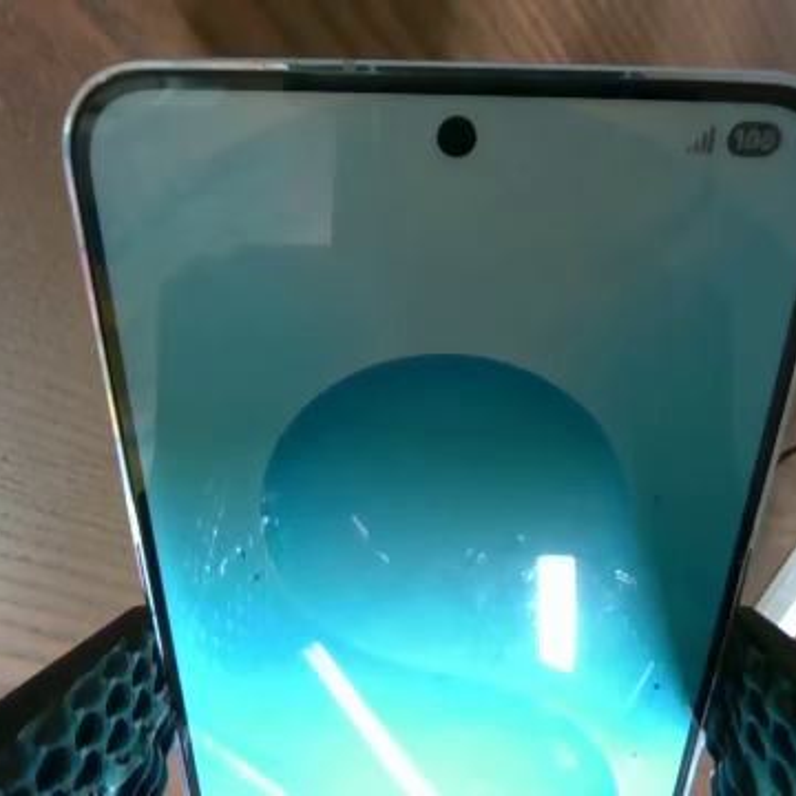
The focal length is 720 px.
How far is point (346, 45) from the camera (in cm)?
20.8
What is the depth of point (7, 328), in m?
0.19
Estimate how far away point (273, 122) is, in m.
0.07
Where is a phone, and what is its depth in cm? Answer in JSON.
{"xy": [452, 273], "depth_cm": 7.0}
